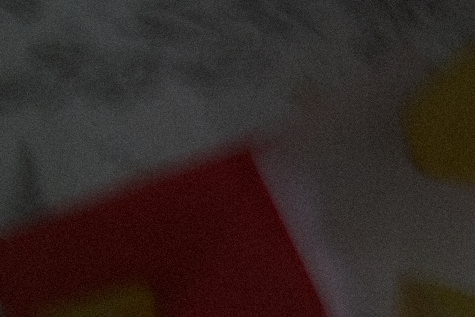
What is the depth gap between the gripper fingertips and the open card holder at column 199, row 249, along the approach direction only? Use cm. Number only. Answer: 1.4
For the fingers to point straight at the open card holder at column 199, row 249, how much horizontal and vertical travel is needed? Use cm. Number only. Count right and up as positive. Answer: [-2.1, 0.5]
